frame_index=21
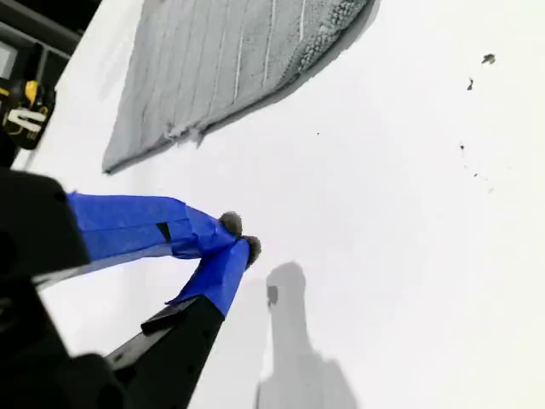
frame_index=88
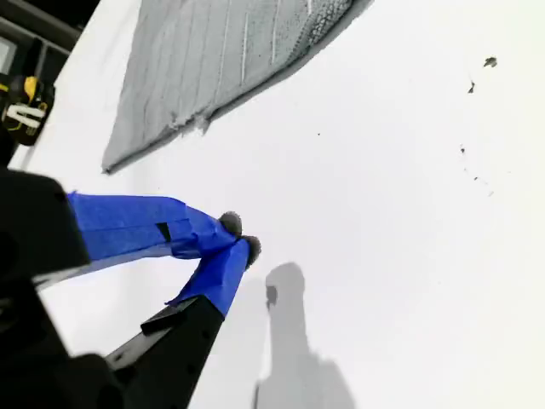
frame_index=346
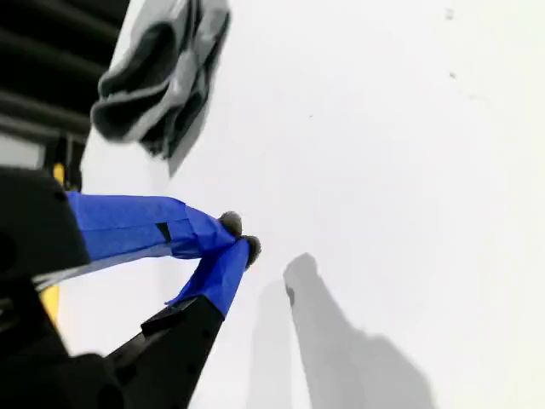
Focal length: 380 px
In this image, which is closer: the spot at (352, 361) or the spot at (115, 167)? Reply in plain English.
The nearer one is the spot at (352, 361).
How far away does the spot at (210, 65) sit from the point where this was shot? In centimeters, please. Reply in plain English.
Close to 25.4 cm.
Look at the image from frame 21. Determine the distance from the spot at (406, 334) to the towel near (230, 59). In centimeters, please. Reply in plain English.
I'd say 18.7 cm.
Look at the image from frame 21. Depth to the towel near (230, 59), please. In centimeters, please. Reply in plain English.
23.6 cm or so.
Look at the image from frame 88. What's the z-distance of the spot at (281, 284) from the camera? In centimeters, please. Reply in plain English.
Looks like 15.8 cm.
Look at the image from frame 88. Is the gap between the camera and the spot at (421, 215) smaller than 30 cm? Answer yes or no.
Yes.
